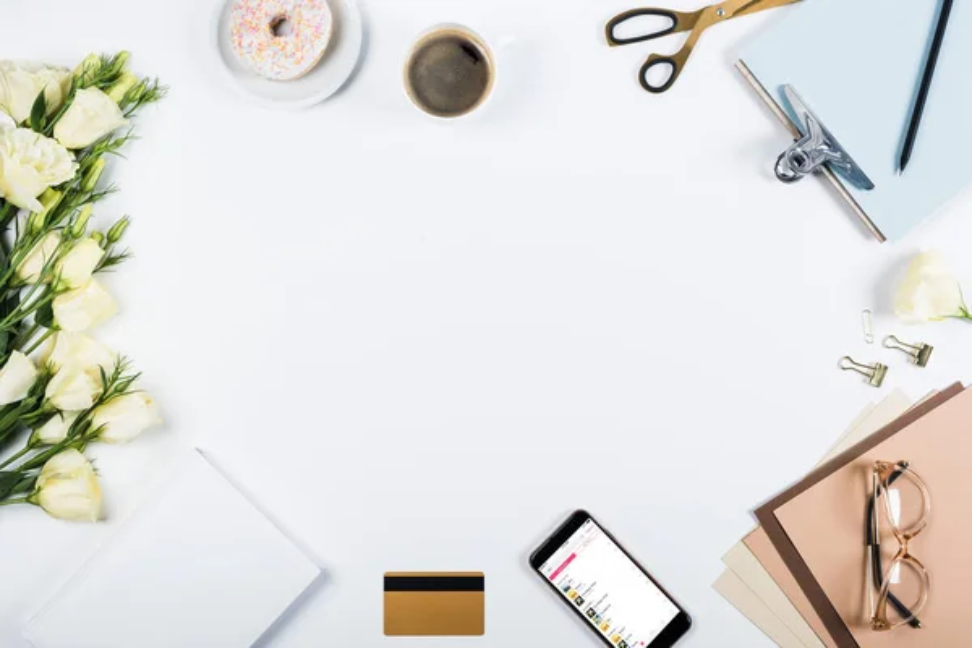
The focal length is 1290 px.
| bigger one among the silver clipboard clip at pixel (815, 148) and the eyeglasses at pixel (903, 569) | the eyeglasses |
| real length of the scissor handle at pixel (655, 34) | 7.9cm |
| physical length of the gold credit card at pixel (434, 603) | 8.6cm |
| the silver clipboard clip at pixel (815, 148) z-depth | 105.8cm |
